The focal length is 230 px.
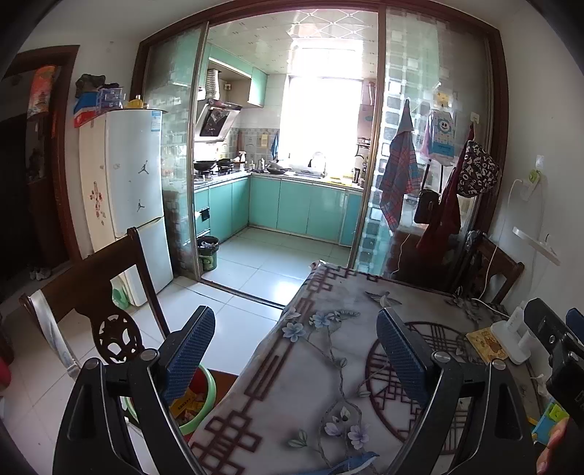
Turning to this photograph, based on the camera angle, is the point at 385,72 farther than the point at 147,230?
No

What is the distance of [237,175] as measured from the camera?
2596mm

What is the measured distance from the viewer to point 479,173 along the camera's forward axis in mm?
739

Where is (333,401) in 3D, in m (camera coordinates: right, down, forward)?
(0.080, 0.306, 0.365)

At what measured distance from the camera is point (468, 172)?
0.766 m

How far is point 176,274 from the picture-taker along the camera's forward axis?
1.922 meters

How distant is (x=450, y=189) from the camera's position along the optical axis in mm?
900

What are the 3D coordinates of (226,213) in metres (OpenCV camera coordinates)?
(-0.774, -0.386, 2.524)

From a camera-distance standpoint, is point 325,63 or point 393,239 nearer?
point 393,239

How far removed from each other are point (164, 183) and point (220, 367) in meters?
1.481

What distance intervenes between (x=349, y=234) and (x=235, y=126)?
7.660ft

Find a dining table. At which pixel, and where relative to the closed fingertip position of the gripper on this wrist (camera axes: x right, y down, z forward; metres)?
[329,365], offset (0.081, 0.231, 0.317)

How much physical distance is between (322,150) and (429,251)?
232.6 cm

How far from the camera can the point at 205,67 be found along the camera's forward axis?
5.165 ft

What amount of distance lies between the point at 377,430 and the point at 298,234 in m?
2.732

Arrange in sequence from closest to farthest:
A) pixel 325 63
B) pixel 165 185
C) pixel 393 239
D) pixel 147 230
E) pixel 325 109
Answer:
pixel 393 239
pixel 147 230
pixel 165 185
pixel 325 63
pixel 325 109

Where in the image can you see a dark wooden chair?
(91, 289)

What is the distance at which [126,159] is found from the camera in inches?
42.37

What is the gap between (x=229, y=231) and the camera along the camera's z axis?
2.711 meters

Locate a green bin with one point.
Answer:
(197, 406)
